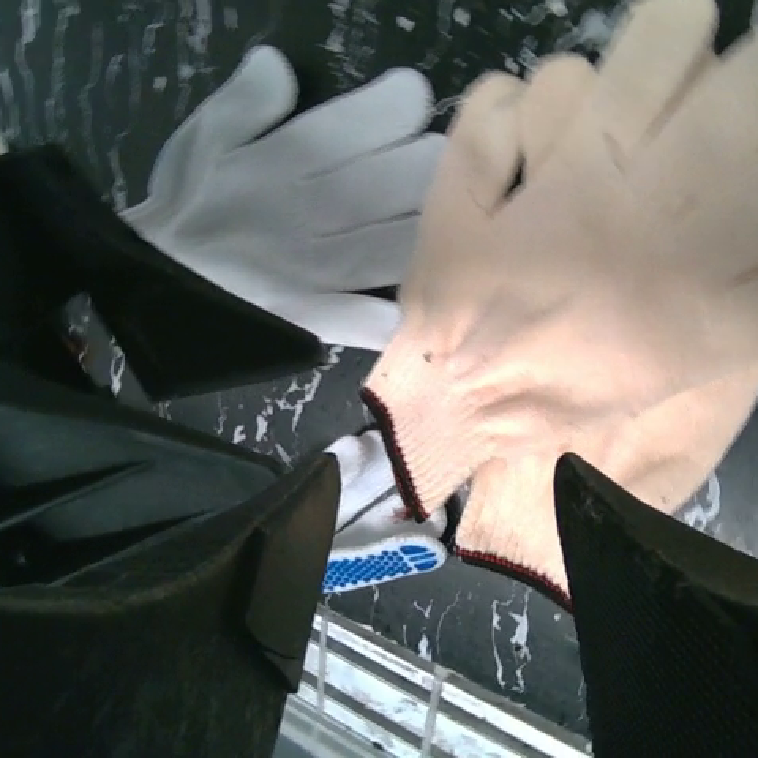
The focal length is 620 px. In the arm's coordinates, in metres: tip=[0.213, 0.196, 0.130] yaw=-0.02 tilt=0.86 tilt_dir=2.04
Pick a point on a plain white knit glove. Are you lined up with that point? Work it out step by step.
Plain white knit glove: at (307, 176)
Where the gripper would land if it went straight down: (574, 408)
Gap right in the image ≈ -0.133 m
Gap up in the image ≈ 0.097 m
Image right, in the arm's axes = (cos(yaw), sin(yaw)) = (cos(-0.02), sin(-0.02)) = (1.000, -0.020)
Image up, in the arm's axes = (-sin(yaw), cos(yaw)) = (0.020, 1.000)
Move = gap right × image right + gap up × image up = -0.133 × (1.000, -0.020) + 0.097 × (0.020, 1.000) = (-0.131, 0.100) m
Goal = tip + move = (0.213, 0.196) + (-0.131, 0.100) = (0.082, 0.296) m
Distance to move = √((-0.131)² + 0.100²) = 0.165 m
Lined up (within 0.02 m)? 0.165 ≥ 0.02, so no
